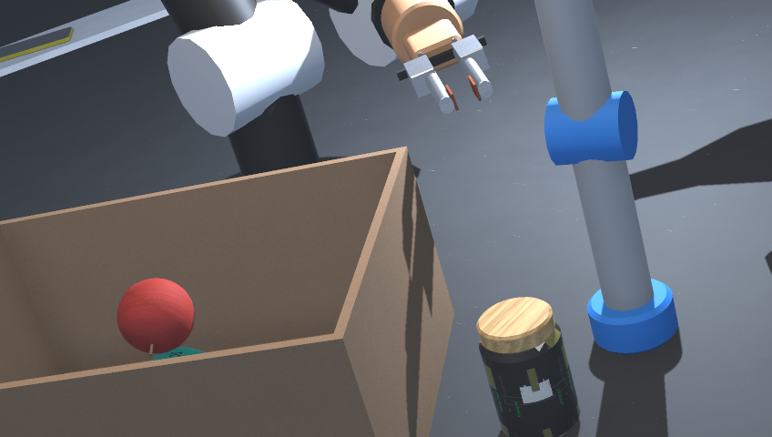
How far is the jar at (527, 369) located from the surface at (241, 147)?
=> ~51 cm
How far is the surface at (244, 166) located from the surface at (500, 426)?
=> ~48 cm
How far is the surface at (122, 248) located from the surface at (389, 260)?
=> ~32 cm
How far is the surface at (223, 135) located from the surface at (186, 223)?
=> ~18 cm
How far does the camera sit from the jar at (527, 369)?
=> ~97 cm
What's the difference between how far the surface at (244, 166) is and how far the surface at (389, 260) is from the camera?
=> ~37 cm
